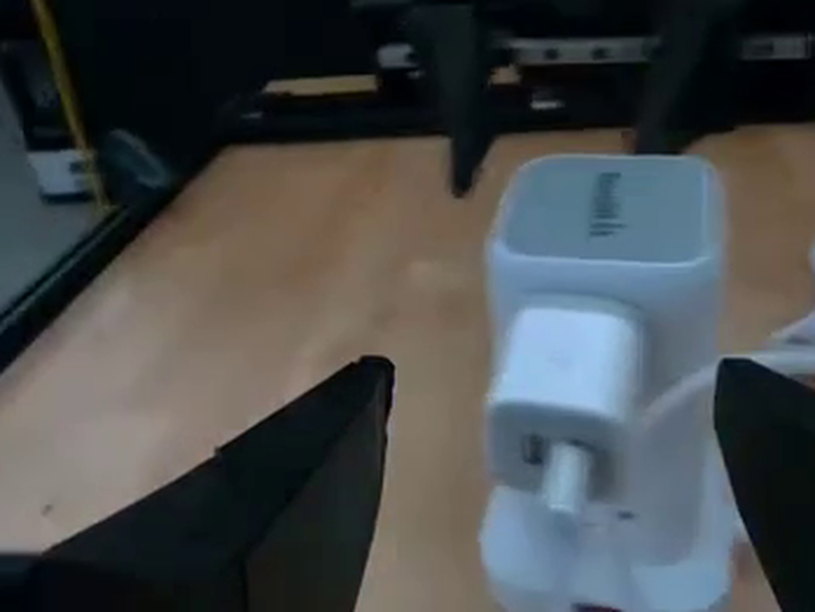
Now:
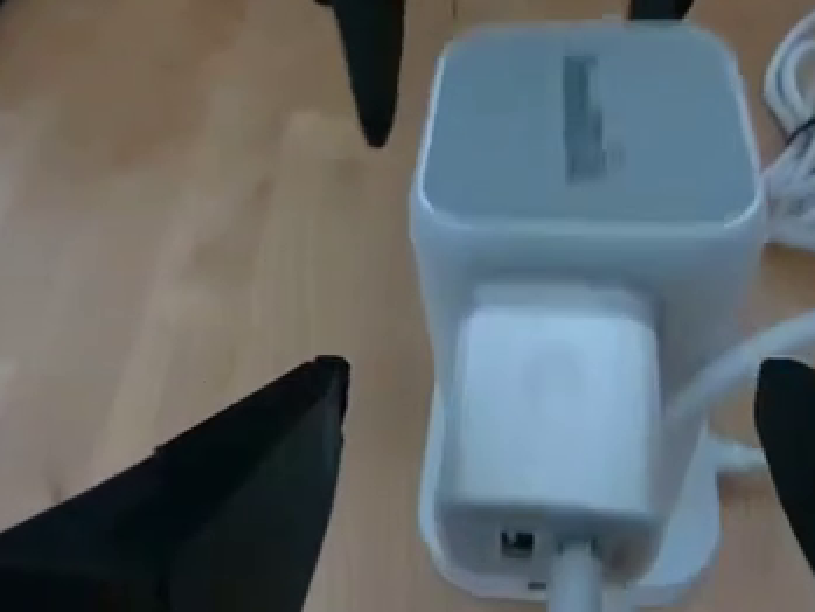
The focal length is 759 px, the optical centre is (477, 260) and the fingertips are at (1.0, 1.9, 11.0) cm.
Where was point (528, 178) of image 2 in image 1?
[563, 234]
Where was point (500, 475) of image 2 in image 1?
[527, 394]
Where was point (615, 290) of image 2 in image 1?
[611, 302]
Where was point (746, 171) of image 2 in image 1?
[699, 232]
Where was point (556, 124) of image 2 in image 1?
[588, 207]
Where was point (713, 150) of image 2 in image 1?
[685, 222]
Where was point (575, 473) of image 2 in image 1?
[571, 394]
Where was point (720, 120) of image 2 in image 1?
[692, 205]
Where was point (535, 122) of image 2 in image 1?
[574, 205]
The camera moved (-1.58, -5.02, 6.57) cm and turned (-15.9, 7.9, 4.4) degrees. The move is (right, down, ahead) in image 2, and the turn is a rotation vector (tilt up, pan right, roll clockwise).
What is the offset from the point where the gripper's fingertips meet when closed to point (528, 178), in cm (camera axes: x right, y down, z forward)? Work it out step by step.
Match in image 1: (563, 234)
Lens distortion: small
Without the rotation = (563, 234) rotated by (15.9, -7.9, -4.4) degrees = (448, 13)
Shift in y = 13 − 178 = -165 px
Pixels from centre = 13 − 260 = -247 px
Depth = (focal length × move down − pixels from centre × move ahead) ÷ shift = (759 × (-5.02) − (-247) × 6.57) ÷ (-165) = (-3810.18 − (-1622.79)) ÷ (-165) = -2187.39 ÷ (-165) = 13.3 cm
Right of the camera = (x − centre x) × depth ÷ focal length = (528 − 477) × 13.3 ÷ 759 = 0.9 cm
Down from the camera = (y − centre y) × depth ÷ focal length = (178 − 260) × 13.3 ÷ 759 = -1.4 cm
Offset = (right, down, depth) − fingertips = (0.9, -1.4, 13.3) − (1.0, 1.9, 11.0) = (-0.1, -3.3, 2.3) cm
If I closed now, would that point be between the fingertips? no
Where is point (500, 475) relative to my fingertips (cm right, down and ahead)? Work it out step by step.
Match in image 1: (527, 394)
Lens distortion: small
Without the rotation = (527, 394) rotated by (15.9, -7.9, -4.4) degrees = (424, 181)
Shift in y = 181 − 475 = -294 px
Pixels from centre = 181 − 260 = -79 px
Depth = (focal length × move down − pixels from centre × move ahead) ÷ shift = (759 × (-5.02) − (-79) × 6.57) ÷ (-294) = (-3810.18 − (-519.03)) ÷ (-294) = -3291.15 ÷ (-294) = 11.2 cm
Right of the camera = (x − centre x) × depth ÷ focal length = (500 − 477) × 11.2 ÷ 759 = 0.3 cm
Down from the camera = (y − centre y) × depth ÷ focal length = (475 − 260) × 11.2 ÷ 759 = 3.2 cm
Offset = (right, down, depth) − fingertips = (0.3, 3.2, 11.2) − (1.0, 1.9, 11.0) = (-0.7, 1.3, 0.2) cm
If I closed now, would that point be between the fingertips? maybe
